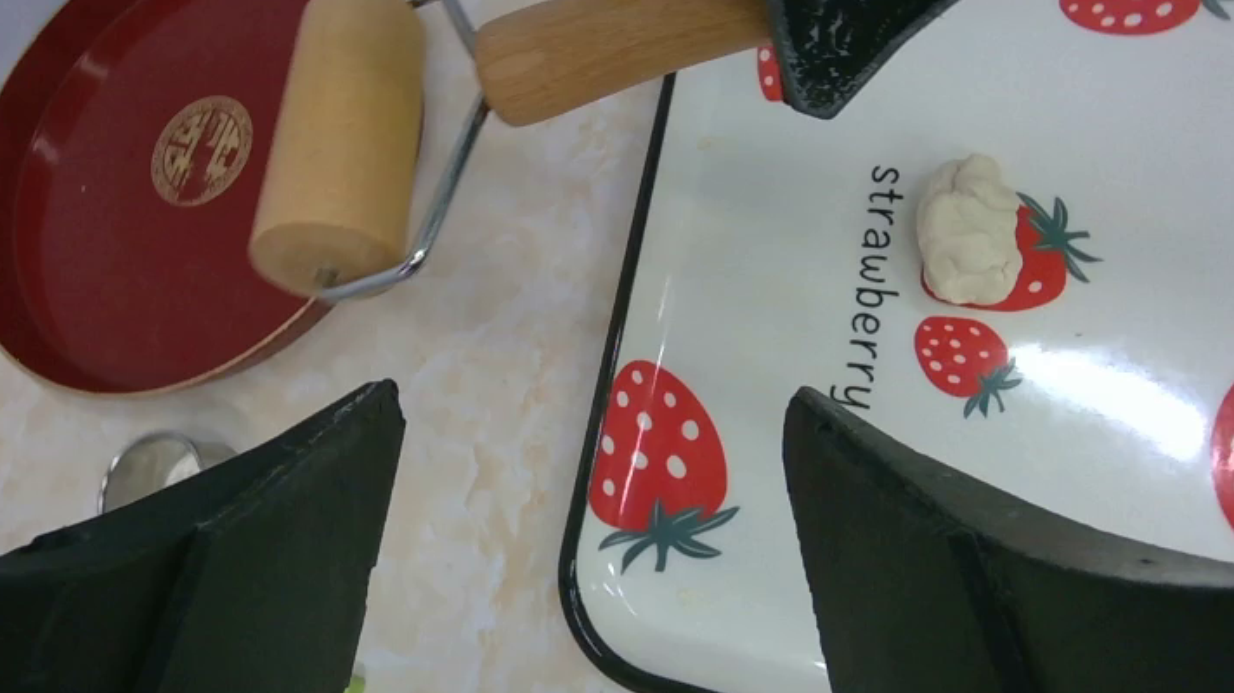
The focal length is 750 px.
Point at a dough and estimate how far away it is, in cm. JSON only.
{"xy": [967, 207], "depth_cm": 28.7}
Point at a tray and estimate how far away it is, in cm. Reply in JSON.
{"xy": [1125, 418], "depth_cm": 27.6}
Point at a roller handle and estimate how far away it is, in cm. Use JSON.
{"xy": [671, 16], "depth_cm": 17.6}
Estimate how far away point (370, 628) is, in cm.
33.4
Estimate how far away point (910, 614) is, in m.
0.088
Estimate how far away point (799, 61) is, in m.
0.172
